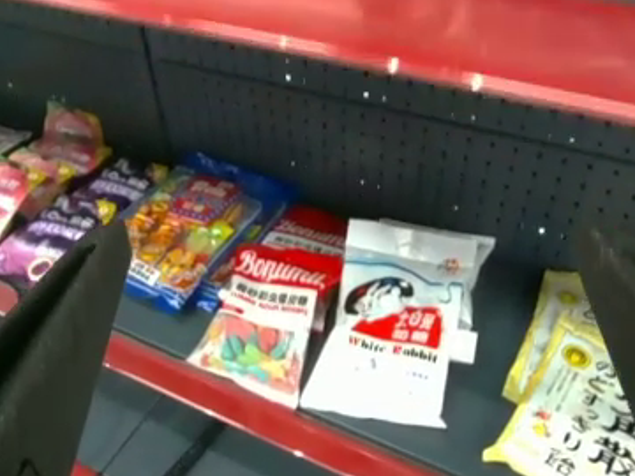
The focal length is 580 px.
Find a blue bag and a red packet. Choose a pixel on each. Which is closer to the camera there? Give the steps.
Blue bag: at (191, 233), depth ≈ 70.1 cm
Red packet: at (268, 304), depth ≈ 61.2 cm
Comparison: 61.2 < 70.1
Answer: red packet
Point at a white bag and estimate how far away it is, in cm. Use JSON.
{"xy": [399, 325], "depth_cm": 58.2}
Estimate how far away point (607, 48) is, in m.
0.214
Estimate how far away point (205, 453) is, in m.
0.953
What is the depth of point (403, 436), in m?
0.540
